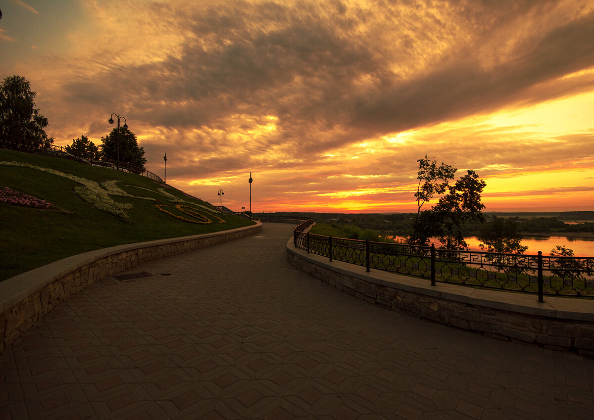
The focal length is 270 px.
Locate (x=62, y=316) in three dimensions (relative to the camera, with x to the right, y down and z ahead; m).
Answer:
(-4.75, 2.17, 5.48)

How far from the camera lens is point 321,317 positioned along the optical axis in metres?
5.64

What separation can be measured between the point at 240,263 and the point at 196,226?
1138cm

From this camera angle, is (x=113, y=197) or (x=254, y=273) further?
(x=113, y=197)

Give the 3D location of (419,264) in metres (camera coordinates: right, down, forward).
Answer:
(3.09, 1.39, 6.83)

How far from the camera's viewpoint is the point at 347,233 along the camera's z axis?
29109 mm

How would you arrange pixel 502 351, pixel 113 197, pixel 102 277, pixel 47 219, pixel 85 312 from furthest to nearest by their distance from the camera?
pixel 113 197
pixel 47 219
pixel 102 277
pixel 85 312
pixel 502 351

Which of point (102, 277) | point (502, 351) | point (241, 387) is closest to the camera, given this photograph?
point (241, 387)

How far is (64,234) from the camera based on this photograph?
37.5ft

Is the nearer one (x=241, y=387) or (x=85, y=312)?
(x=241, y=387)

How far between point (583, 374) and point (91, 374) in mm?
6465

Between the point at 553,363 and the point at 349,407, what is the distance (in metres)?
3.19

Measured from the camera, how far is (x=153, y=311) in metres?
5.83

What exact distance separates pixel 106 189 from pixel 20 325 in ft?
72.7

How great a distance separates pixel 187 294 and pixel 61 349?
304 cm

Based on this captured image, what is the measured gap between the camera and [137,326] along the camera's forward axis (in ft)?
16.6

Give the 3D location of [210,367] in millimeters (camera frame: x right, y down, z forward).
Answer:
(-1187, 2158, 3701)

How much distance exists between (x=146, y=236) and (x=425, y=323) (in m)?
14.5

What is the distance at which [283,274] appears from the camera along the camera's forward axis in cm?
964

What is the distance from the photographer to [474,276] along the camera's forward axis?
215 inches

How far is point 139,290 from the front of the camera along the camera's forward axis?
7.50 meters

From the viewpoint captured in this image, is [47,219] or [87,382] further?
[47,219]

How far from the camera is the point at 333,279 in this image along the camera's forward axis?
26.2 feet
